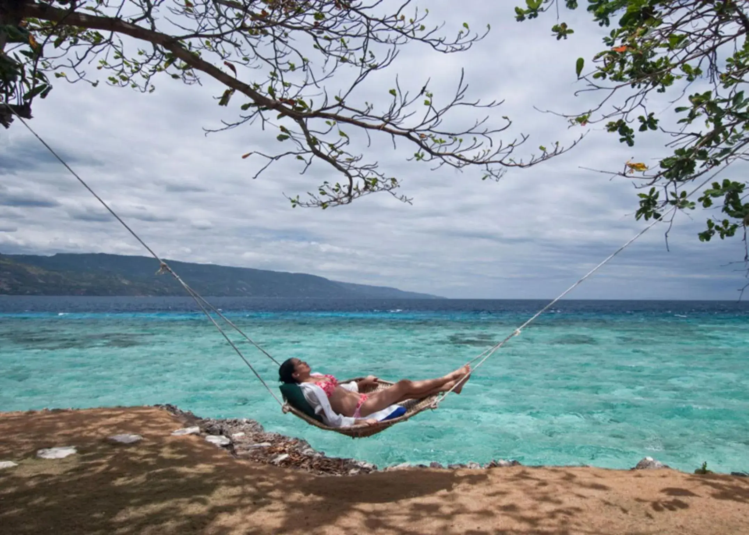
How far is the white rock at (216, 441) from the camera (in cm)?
473.4
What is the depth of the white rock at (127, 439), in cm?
426.6
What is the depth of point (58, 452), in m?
3.822
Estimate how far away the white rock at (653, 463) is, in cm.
466.8
